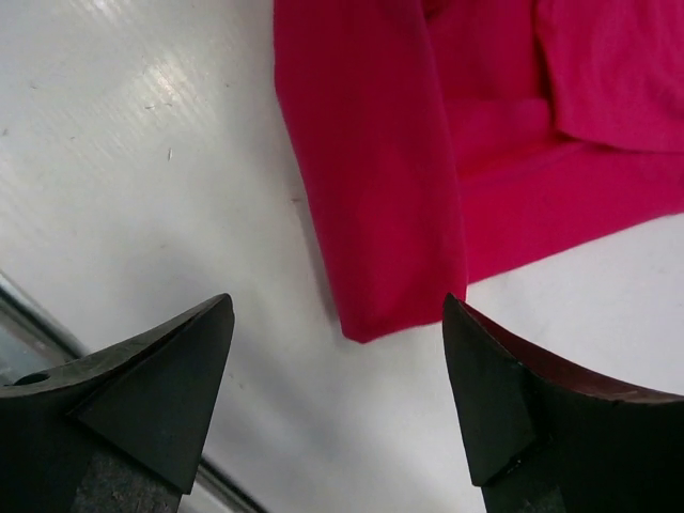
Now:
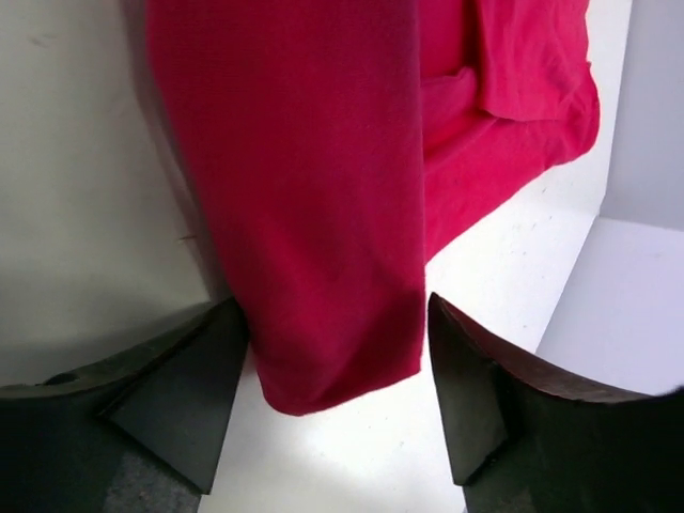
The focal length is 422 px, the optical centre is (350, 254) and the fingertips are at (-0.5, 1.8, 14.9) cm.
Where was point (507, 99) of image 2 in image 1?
[594, 125]
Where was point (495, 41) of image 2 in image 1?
[570, 75]
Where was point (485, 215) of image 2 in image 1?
[592, 239]
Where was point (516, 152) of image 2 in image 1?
[631, 182]
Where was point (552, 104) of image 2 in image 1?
[677, 136]
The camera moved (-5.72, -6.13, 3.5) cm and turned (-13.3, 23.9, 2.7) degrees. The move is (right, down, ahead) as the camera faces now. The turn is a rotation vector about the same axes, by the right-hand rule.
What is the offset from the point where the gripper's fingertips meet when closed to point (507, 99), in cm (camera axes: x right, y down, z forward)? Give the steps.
Match in image 1: (594, 125)
Lens distortion: small
Without the rotation = (594, 125) rotated by (13.3, -23.9, -2.7) degrees = (399, 26)
Shift in x = 399 − 507 = -108 px
Pixels from centre = 399 − 350 = 49 px
Depth = (focal length × move right − pixels from centre × move ahead) / shift = (422 × (-5.72) − 49 × 3.5) / (-108) = (-2413.84 − 171.5) / (-108) = -2585.34 / (-108) = 23.9 cm
Right of the camera = (x − centre x) × depth / focal length = (507 − 350) × 23.9 / 422 = 8.9 cm
Down from the camera = (y − centre y) × depth / focal length = (99 − 254) × 23.9 / 422 = -8.8 cm
From the fingertips = (right, down, depth) − fingertips = (8.9, -8.8, 23.9) − (-0.5, 1.8, 14.9) = (9.4, -10.6, 9.0) cm
Between the fingers? no
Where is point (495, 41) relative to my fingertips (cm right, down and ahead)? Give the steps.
Match in image 1: (570, 75)
Lens distortion: small
Without the rotation = (570, 75) rotated by (13.3, -23.9, -2.7) degrees = (380, -32)
Shift in x = 380 − 495 = -115 px
Pixels from centre = 380 − 350 = 30 px
Depth = (focal length × move right − pixels from centre × move ahead) / shift = (422 × (-5.72) − 30 × 3.5) / (-115) = (-2413.84 − 105) / (-115) = -2518.84 / (-115) = 21.9 cm
Right of the camera ≈ 7.6 cm
Down from the camera ≈ -11.2 cm
From the fingertips = (right, down, depth) − fingertips = (7.6, -11.2, 21.9) − (-0.5, 1.8, 14.9) = (8.1, -13.0, 7.0) cm
Between the fingers? no
